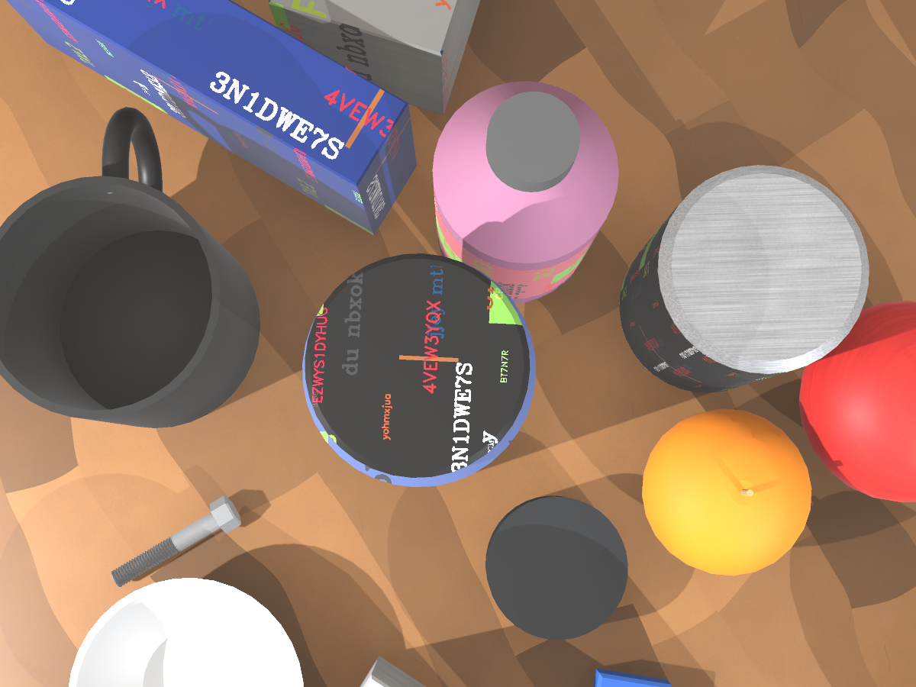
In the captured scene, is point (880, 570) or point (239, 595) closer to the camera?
point (239, 595)

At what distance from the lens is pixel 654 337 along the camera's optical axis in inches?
18.29

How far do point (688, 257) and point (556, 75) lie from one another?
15.4cm

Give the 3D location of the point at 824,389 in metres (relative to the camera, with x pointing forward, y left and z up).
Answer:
(0.472, -0.143, -0.018)

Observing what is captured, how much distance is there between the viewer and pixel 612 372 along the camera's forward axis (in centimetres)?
52.6

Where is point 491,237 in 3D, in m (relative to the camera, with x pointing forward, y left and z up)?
(0.422, -0.012, 0.037)

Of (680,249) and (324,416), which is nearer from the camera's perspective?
(324,416)

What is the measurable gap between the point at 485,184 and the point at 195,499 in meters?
0.20

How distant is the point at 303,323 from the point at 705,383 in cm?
17.4

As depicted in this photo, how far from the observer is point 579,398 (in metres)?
0.53

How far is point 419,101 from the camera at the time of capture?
0.53 m

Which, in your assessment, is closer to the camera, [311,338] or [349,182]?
[311,338]

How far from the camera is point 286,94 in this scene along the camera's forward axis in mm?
444

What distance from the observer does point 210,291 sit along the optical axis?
0.53 metres

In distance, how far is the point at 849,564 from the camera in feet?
1.70

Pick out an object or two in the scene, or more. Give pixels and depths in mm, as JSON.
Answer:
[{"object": "jar", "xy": [418, 370], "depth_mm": 373}, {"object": "cap", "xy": [556, 567], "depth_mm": 496}]

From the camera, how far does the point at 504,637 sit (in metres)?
0.51

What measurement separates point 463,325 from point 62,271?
0.715 feet
